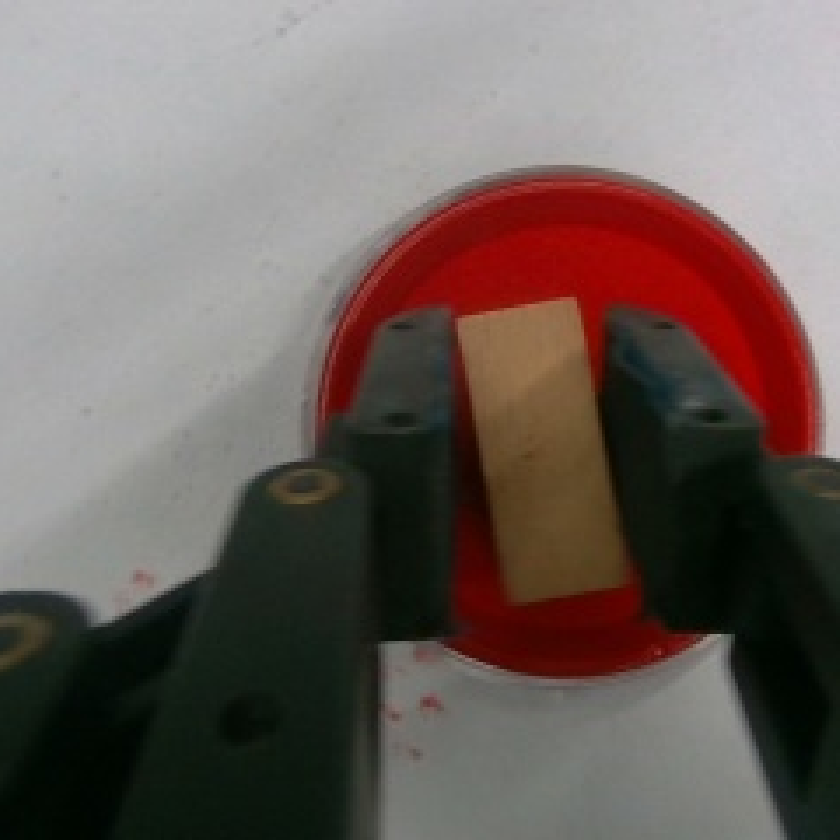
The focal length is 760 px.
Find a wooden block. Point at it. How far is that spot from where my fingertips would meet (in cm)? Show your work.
Where the fingertips would meet: at (520, 387), depth ≈ 10.8 cm
Wooden block: at (540, 442), depth ≈ 10.2 cm
Forward = object depth − fingertip depth = 10.2 − 10.8 = -0.6 cm
Right of the fingertips ≈ 0.2 cm
Down from the fingertips ≈ 0.8 cm
Distance = √(forward² + right² + down²) = √((-0.6)² + 0.2² + 0.8²) = 1.0 cm
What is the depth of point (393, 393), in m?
0.086
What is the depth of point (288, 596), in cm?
6.2
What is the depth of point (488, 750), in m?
0.127
